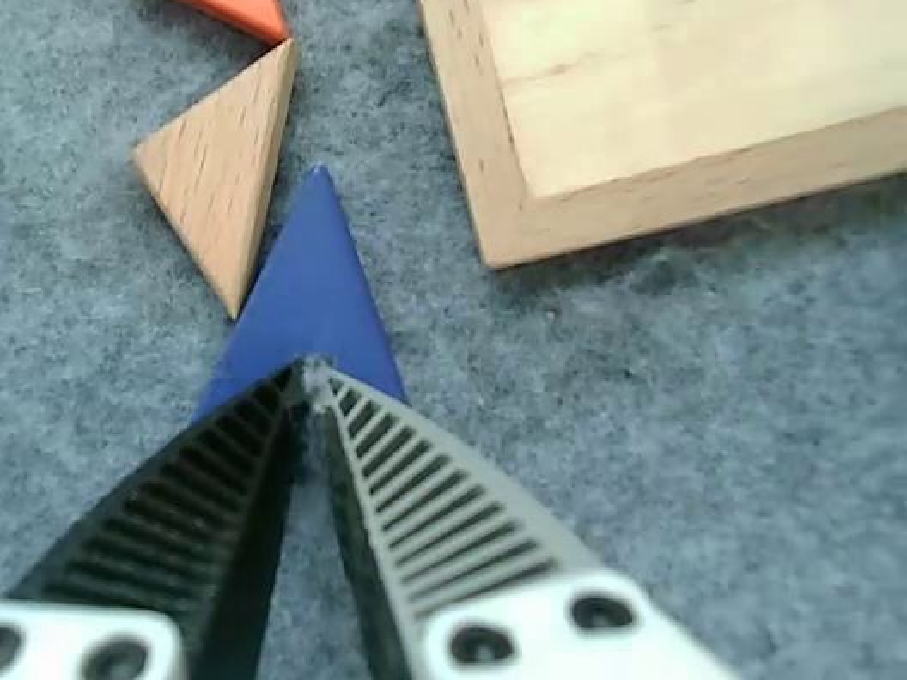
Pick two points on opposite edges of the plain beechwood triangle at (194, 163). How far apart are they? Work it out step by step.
Actual span ≈ 2.4 cm
Edge pixels: (135, 150), (274, 181)
Span in pixels = √((274 − 135)² + (181 − 150)²) = 142 px
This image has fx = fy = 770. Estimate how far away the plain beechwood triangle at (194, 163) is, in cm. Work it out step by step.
Depth = focal length × actual span ÷ span in pixels = 770 × 2.4 ÷ 142 = 13.0 cm
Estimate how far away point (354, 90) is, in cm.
13.8
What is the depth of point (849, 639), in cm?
12.2
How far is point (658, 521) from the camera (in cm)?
12.7
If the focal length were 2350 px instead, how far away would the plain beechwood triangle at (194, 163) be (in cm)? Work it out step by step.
Depth = focal length × actual span ÷ span in pixels = 2350 × 2.4 ÷ 142 = 39.7 cm
